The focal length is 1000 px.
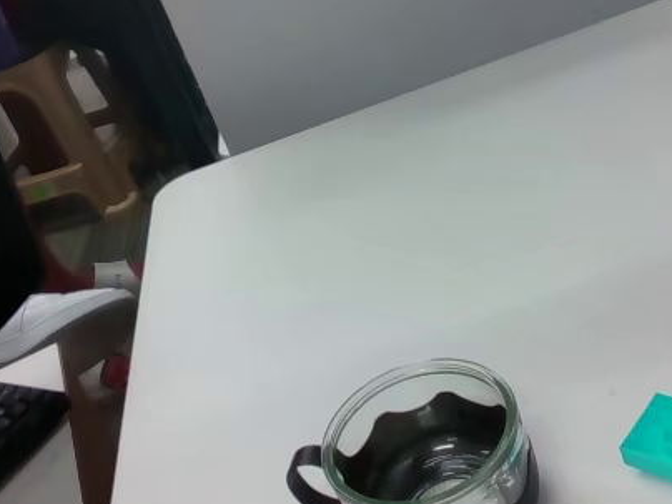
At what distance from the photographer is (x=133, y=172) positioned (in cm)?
258.3

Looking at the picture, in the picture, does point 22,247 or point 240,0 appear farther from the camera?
point 22,247

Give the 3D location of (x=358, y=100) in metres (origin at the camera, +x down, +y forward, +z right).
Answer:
(-0.127, 0.836, 0.019)

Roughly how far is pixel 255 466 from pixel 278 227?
0.208 metres

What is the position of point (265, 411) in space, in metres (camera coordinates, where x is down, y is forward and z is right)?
(0.076, 0.486, -0.034)

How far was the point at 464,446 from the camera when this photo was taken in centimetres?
40.2

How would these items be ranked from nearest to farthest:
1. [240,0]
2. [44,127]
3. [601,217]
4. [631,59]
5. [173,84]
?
[601,217] < [631,59] < [240,0] < [173,84] < [44,127]

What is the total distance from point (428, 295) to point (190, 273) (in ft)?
0.563

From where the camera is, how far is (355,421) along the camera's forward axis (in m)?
0.390

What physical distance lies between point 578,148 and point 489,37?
256 millimetres

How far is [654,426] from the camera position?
0.379m

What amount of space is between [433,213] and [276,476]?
0.198 m

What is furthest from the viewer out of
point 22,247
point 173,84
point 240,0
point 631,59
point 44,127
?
point 44,127

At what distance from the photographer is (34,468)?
2.813ft

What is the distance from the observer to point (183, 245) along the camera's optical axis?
0.654 meters

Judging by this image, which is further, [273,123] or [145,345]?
[273,123]

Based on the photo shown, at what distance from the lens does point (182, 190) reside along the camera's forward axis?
0.726 meters

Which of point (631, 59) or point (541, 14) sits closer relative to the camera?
point (631, 59)

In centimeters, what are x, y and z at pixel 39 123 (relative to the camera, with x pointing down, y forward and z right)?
(-30.9, 243.5, -71.4)

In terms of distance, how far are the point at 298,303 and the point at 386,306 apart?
5.6 centimetres

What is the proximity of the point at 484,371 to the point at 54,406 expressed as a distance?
1.995 feet

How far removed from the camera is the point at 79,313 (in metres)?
1.045

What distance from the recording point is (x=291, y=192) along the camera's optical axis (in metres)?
0.665
